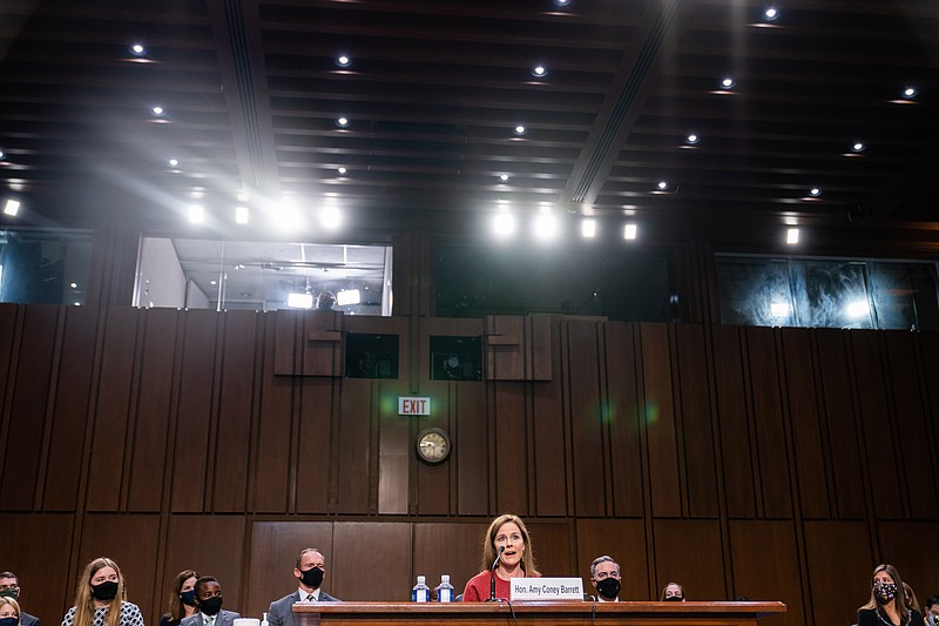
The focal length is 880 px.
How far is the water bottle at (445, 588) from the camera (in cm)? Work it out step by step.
Edges: (444, 574), (445, 602)
Real span ≈ 19.4 cm
Span in pixels = √((445 − 444)² + (602 − 574)²) = 28 px
Distance = focal length × real span / span in pixels = 880 × 19.4 / 28 = 609.7 cm
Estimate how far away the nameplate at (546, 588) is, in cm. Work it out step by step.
Edges: (510, 589), (583, 589)
Real span ≈ 29.3 cm
Span in pixels = 583 − 510 = 73 px
Distance = focal length × real span / span in pixels = 880 × 29.3 / 73 = 353.2 cm
